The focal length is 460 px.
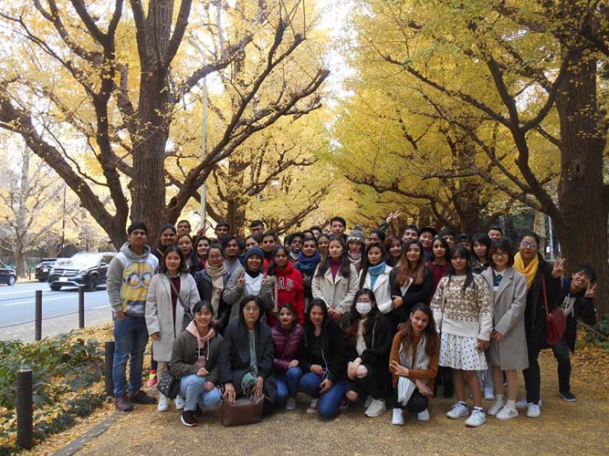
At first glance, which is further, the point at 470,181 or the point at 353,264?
the point at 470,181

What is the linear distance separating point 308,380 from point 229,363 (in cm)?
81

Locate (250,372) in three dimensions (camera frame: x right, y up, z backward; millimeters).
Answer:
(-534, -1435, -4566)

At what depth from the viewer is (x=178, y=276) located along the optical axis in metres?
4.99

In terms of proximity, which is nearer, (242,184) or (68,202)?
(242,184)

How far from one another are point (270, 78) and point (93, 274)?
13191mm

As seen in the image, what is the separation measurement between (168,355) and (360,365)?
77.7 inches

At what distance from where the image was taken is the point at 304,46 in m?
10.5

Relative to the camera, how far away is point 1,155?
30.0 m

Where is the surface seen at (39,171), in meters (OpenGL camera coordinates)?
(-17.61, 3.73, -30.62)

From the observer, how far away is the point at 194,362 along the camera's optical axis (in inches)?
181

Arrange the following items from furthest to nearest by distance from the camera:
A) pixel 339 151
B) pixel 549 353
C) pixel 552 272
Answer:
pixel 339 151 → pixel 549 353 → pixel 552 272

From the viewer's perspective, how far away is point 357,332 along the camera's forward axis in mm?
4855

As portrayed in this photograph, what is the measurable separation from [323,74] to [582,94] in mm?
4577

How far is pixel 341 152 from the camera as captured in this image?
11516mm

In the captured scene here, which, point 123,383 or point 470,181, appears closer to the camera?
point 123,383

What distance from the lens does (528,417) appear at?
4504mm

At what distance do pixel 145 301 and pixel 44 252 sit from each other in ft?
150

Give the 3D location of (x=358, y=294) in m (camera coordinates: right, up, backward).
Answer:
(0.56, -0.69, -4.83)

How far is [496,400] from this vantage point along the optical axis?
460cm

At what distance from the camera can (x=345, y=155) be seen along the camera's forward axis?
1145 cm

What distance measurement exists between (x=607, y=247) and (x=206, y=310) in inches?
281

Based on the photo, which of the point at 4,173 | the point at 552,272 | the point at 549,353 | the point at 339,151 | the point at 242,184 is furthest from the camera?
the point at 4,173
